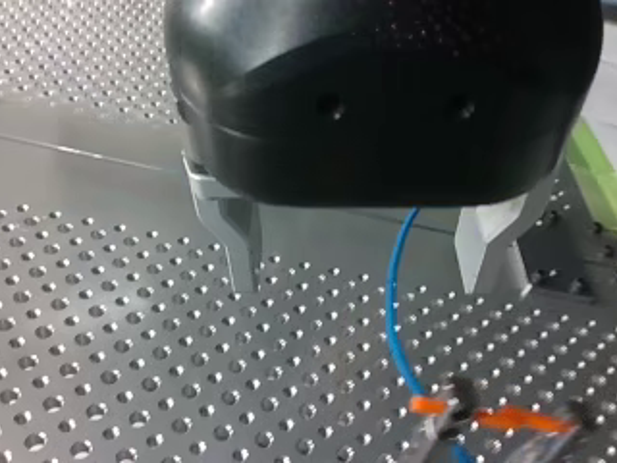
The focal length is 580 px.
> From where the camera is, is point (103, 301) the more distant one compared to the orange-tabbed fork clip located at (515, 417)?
yes
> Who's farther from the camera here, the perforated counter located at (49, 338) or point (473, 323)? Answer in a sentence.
Seen from the camera, of the perforated counter located at (49, 338) and point (473, 323) the further one is point (473, 323).
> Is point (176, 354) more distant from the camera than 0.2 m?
yes
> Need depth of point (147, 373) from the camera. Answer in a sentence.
The z-distance from the camera to point (147, 373) is 29.9 cm.
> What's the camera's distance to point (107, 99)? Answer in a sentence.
The camera is separated from point (107, 99) by 48.9 cm.
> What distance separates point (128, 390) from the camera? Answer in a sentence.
Seen from the camera, point (128, 390) lies at a depth of 29.0 cm.
